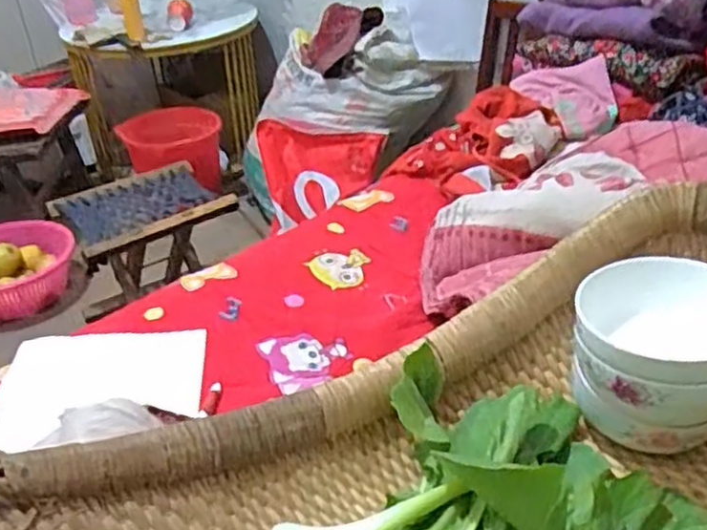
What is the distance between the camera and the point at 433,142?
1.085m

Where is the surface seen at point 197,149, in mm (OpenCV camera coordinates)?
(-436, -323, 2009)

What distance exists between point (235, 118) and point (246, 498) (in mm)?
2021

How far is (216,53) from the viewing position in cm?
235.4

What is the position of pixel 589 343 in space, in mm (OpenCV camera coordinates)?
(176, 59, 544)

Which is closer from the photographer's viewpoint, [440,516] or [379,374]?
[440,516]

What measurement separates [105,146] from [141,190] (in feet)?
2.452

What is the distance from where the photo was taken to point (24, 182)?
85.00 inches

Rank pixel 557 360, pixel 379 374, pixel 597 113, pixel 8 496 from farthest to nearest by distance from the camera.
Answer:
pixel 597 113 → pixel 557 360 → pixel 379 374 → pixel 8 496

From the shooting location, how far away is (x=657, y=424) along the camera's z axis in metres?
0.534

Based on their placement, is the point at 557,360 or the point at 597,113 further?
the point at 597,113

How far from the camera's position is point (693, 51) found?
1.143 metres

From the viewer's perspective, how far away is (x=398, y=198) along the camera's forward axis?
40.73 inches

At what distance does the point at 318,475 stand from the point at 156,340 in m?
0.321

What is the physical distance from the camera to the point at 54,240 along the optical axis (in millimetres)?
1749

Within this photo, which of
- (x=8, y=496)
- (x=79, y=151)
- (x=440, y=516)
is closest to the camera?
(x=8, y=496)

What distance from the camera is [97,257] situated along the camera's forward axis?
4.364ft

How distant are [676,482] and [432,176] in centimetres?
59.6

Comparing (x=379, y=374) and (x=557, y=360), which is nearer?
(x=379, y=374)

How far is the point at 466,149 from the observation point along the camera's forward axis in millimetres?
1064

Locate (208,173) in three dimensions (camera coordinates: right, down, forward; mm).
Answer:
(-417, -264, 2072)

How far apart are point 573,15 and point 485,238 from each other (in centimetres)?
65.9

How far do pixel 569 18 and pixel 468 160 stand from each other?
0.419 meters
